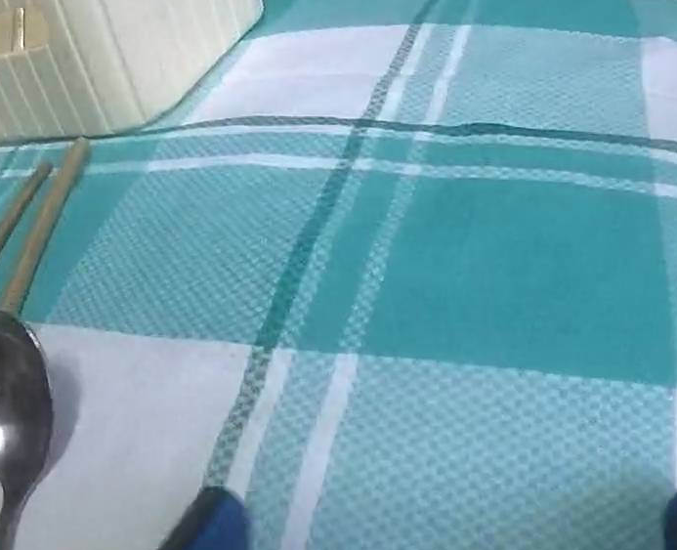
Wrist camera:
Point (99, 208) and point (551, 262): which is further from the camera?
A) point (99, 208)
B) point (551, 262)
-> A) point (99, 208)
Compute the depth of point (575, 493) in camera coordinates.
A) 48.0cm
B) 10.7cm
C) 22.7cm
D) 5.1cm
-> B) 10.7cm
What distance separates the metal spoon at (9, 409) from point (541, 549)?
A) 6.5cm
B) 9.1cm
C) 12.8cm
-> C) 12.8cm
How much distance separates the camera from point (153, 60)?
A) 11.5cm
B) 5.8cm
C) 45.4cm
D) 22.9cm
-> D) 22.9cm
